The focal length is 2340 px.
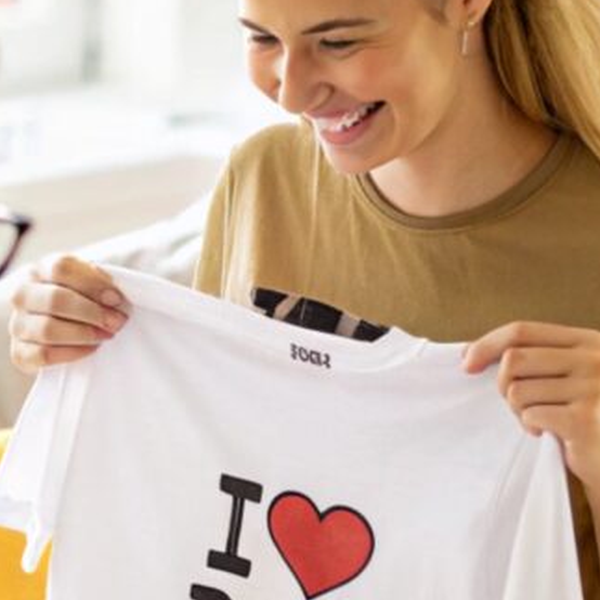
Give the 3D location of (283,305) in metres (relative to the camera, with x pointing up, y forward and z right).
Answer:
(0.00, 1.74, -0.01)

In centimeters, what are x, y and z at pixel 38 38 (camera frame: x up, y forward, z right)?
(43, 382, -43)

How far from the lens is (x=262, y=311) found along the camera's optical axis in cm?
176

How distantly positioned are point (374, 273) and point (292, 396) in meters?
0.12

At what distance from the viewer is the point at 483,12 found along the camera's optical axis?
1674mm

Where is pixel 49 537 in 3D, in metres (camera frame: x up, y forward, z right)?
(-0.18, 1.77, -0.19)

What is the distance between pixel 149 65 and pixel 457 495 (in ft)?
7.49

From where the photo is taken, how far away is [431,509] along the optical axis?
1.61 metres

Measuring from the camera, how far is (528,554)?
1528 millimetres

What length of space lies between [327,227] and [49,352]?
231mm

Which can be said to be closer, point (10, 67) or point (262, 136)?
point (262, 136)

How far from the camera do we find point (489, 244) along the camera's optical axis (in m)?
1.68

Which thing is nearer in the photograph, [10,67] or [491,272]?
[491,272]

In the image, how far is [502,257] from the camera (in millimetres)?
1671

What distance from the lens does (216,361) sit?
171cm

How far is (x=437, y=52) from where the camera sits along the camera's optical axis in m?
1.66

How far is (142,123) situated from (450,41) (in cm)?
208

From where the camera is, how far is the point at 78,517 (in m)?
1.75

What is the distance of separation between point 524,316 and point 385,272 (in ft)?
0.40

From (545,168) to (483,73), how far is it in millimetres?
83

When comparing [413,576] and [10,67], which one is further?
[10,67]
